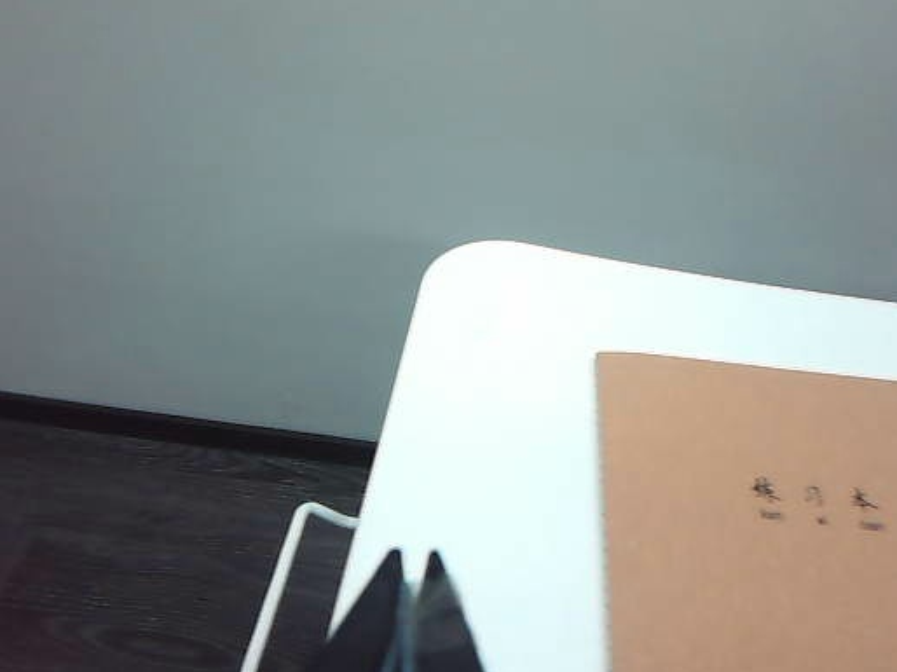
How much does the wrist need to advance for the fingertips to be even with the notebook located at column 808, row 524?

180 mm from the fingertips.

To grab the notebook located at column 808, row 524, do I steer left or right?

Hmm, right.

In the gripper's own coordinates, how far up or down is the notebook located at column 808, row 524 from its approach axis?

The gripper should go 183 mm down.

